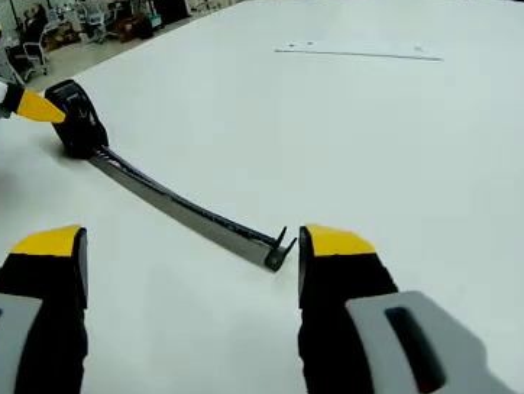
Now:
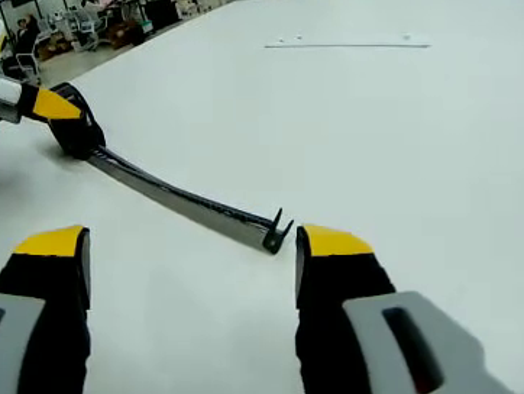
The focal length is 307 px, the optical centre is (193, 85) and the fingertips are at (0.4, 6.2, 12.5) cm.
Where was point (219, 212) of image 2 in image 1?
[222, 225]
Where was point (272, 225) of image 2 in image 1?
[275, 243]
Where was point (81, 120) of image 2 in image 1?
[84, 120]
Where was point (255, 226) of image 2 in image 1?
[258, 243]
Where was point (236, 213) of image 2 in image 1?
[240, 229]
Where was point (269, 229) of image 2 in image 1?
[272, 247]
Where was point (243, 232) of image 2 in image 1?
[246, 247]
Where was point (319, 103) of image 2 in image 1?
[327, 114]
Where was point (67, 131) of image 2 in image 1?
[69, 128]
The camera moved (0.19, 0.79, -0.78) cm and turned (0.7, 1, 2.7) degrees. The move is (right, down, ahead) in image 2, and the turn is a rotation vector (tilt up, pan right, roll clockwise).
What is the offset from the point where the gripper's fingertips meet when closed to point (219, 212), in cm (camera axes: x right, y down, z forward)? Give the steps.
Match in image 1: (222, 225)
Lens distortion: too large to triangulate
Depth by eye: about 19.9 cm
Right of the camera: about 1.8 cm
Down from the camera: about 8.7 cm
Offset = (right, down, depth) - fingertips = (1.8, 8.7, 19.9) - (0.4, 6.2, 12.5) = (1.4, 2.5, 7.4) cm
Between the fingers? no
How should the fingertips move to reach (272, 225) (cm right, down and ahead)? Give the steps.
Match in image 1: (275, 243)
Lens distortion: too large to triangulate
Depth by eye: about 16.4 cm
Right of the camera: about 4.6 cm
Down from the camera: about 8.2 cm
Offset = (right, down, depth) - fingertips = (4.6, 8.2, 16.4) - (0.4, 6.2, 12.5) = (4.2, 2.0, 3.9) cm
Between the fingers? no
